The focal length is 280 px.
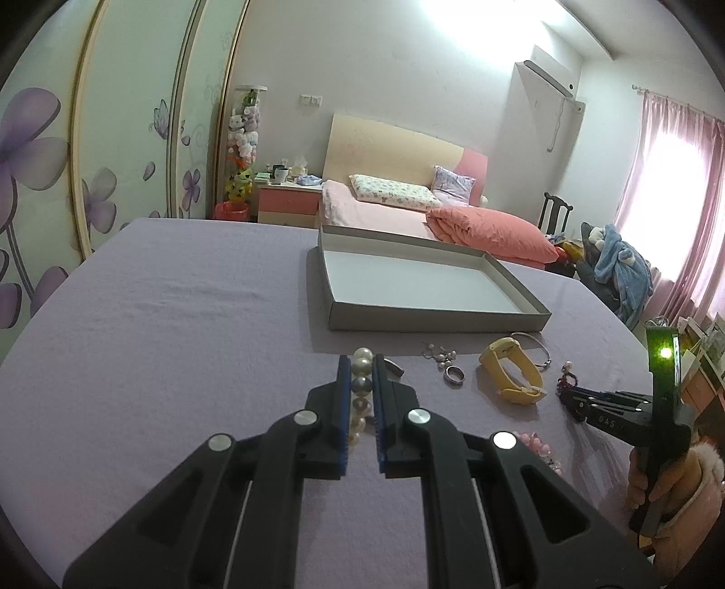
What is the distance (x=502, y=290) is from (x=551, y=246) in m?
1.297

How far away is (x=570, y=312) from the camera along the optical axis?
1.506 ft

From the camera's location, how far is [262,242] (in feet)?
1.353

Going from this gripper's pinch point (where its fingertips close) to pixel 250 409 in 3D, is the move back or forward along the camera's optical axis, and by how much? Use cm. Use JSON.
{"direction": "forward", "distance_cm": 5.5}

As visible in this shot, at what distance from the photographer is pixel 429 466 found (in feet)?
0.183

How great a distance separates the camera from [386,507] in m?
0.144

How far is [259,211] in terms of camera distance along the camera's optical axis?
1.875 m

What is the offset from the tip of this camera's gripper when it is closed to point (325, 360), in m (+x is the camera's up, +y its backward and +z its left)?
(-0.023, -0.115, 0.033)

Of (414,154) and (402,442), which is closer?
(402,442)

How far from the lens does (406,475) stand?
61 millimetres

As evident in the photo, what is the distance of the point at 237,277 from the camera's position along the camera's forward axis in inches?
12.68

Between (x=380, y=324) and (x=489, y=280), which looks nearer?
(x=380, y=324)

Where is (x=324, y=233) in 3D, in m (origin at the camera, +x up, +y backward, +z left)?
(0.100, -0.430, 0.059)

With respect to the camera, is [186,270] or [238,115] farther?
[238,115]

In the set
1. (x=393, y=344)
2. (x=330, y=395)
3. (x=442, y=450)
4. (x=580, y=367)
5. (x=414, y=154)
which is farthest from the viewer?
(x=414, y=154)

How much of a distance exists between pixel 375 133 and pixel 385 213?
0.823m

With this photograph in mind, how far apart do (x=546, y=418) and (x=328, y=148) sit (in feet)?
7.277

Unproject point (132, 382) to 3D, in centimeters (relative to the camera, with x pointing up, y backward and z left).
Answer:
(-7.2, -16.6, 19.2)

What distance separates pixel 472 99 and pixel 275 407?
275.5cm

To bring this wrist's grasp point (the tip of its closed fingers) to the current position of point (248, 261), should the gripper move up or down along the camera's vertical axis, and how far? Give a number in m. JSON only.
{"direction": "up", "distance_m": 0.082}

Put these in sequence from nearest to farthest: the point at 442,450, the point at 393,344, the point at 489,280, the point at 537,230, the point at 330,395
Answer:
the point at 442,450
the point at 330,395
the point at 393,344
the point at 489,280
the point at 537,230

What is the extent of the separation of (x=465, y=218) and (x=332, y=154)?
1242 millimetres

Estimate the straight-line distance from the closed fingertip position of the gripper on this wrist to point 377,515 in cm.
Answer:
10.8

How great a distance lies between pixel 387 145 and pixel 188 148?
1.511 meters

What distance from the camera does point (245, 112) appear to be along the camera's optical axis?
1536 mm

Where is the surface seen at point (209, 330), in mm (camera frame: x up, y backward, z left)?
(-33, -240, 148)

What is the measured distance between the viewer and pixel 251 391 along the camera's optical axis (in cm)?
20.0
